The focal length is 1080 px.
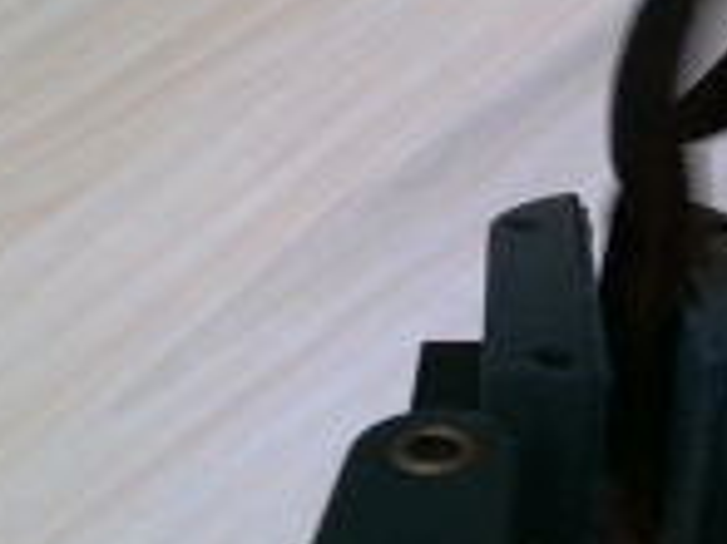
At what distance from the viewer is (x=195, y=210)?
0.303m

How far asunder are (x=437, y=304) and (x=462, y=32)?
77 mm

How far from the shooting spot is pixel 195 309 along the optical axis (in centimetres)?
29.4

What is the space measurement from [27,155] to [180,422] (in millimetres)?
96

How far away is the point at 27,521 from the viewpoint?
0.290 meters

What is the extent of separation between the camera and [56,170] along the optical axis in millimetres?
321

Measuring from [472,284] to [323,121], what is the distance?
64 millimetres

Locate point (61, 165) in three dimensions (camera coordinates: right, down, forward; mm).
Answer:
(-83, -30, 321)

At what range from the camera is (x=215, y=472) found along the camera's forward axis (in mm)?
278

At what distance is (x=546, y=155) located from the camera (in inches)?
10.85

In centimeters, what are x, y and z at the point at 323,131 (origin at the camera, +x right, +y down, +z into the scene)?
(-0.9, -3.8, 29.8)

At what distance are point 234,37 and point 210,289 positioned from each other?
7.5 centimetres

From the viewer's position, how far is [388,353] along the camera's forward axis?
0.272m

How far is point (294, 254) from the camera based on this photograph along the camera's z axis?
290 mm

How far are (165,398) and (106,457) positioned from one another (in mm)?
21

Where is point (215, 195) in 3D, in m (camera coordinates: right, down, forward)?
(-0.039, -0.021, 0.302)

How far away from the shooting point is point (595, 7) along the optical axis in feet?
0.932
